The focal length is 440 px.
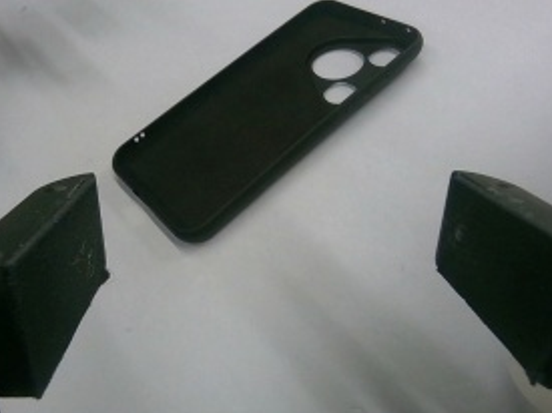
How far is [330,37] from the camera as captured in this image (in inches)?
10.12

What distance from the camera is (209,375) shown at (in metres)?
0.158

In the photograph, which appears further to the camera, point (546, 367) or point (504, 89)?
point (504, 89)

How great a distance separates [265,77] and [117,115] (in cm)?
9.1

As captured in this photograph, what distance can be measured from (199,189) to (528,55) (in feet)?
0.578

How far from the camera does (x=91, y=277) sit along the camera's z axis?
0.094m

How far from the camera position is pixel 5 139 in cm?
26.1

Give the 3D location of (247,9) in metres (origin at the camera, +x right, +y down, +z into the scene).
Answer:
(-0.020, -0.135, 0.296)

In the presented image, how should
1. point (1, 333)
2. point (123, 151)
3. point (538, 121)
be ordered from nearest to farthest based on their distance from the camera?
point (1, 333)
point (538, 121)
point (123, 151)

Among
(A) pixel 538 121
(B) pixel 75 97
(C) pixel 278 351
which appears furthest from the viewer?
(B) pixel 75 97

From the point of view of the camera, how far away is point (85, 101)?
0.268 m

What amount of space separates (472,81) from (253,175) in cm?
11.8

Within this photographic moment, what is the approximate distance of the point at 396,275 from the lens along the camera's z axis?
17.0 cm

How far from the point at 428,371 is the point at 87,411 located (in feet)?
0.405

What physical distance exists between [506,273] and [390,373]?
7.8 centimetres

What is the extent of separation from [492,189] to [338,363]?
0.289 ft

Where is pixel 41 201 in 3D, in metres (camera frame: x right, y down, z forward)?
(-0.048, -0.001, 0.085)

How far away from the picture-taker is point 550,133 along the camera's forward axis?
19.7cm

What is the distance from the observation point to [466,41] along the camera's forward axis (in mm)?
240

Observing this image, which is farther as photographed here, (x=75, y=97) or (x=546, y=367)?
(x=75, y=97)

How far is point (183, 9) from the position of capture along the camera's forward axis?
12.27 inches

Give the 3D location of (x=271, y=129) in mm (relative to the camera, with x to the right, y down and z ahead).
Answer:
(-2, -40, 224)

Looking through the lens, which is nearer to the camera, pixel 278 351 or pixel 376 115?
pixel 278 351
